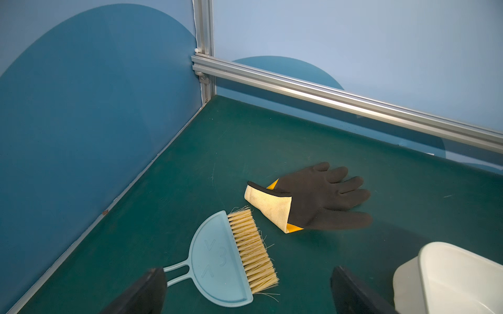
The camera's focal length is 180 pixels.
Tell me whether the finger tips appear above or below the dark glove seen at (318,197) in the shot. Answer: below
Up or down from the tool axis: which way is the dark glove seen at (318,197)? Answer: down
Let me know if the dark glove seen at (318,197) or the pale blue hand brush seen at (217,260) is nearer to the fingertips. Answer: the pale blue hand brush
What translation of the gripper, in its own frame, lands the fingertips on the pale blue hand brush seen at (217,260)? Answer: 4.0 cm to the left, then 11.5 cm down, then 8.9 cm forward
